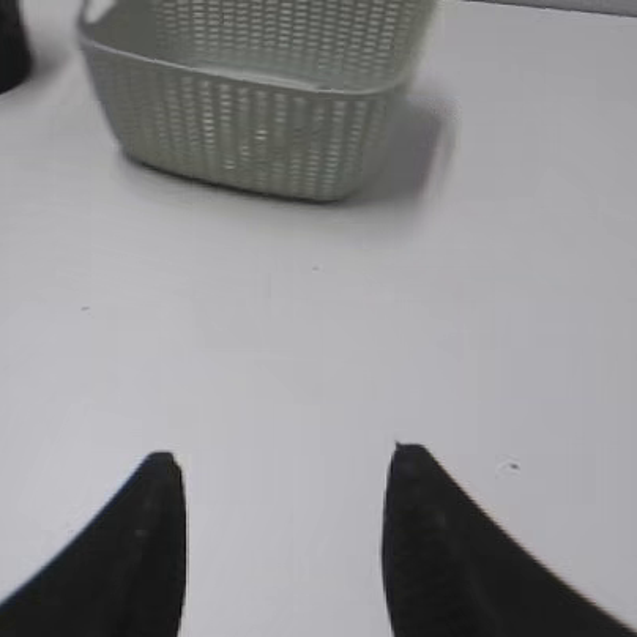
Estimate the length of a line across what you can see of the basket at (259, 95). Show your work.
Real size ~ 18.1 cm
Edges: (100, 100), (399, 100)
Size in the image = 399 - 100 = 299 px
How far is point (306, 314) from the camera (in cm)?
43.6
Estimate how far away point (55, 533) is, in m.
0.355
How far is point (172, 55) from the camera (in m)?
0.568
